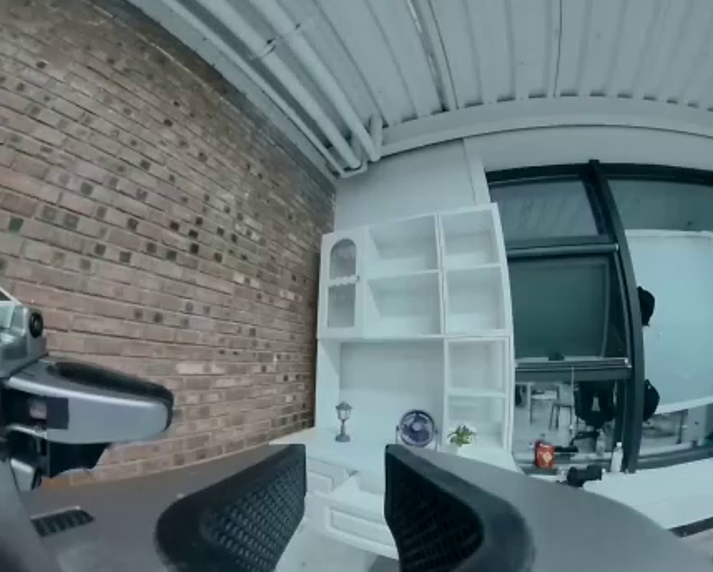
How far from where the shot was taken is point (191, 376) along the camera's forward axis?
821 millimetres

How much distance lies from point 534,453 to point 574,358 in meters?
0.681

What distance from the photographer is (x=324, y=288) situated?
1.467 m

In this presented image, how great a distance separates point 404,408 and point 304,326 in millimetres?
787

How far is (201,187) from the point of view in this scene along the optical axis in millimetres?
980

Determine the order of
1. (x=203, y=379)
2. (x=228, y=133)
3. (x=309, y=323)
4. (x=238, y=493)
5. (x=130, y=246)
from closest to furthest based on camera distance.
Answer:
(x=238, y=493), (x=130, y=246), (x=203, y=379), (x=228, y=133), (x=309, y=323)

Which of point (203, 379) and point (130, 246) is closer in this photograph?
point (130, 246)

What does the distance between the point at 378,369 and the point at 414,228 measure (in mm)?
875

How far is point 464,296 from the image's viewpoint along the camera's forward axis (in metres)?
1.342

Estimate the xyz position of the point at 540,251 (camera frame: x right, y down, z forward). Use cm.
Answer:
(124.2, -26.4, 151.5)

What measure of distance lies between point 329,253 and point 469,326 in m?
0.903

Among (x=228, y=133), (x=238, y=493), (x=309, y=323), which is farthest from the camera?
(x=309, y=323)

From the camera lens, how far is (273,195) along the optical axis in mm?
1401

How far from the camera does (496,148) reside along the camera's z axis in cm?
164.1

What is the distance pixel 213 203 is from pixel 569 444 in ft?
8.186

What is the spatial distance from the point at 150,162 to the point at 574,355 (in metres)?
2.453

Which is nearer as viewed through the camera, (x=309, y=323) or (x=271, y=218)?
(x=271, y=218)

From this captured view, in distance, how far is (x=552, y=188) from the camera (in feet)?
5.452

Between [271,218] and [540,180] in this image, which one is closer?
[271,218]

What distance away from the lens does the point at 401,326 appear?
146.3 cm

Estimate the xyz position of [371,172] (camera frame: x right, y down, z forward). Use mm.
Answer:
(125, -932, 2015)

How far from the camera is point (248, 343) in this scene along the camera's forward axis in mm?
1104

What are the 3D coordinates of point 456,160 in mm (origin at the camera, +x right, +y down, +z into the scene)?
(710, -913, 1702)
